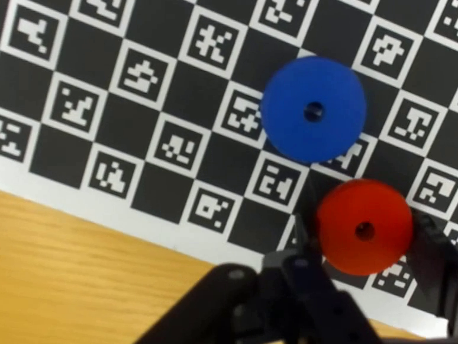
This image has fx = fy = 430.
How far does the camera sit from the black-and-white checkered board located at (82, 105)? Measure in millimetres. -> 162 mm.
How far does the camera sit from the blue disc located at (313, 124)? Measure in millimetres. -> 154 mm.
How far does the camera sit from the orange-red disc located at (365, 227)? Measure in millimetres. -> 169 mm.
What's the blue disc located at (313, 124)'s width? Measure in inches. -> 1.5 in.
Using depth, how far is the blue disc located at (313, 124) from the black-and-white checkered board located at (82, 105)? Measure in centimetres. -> 8.6 cm.
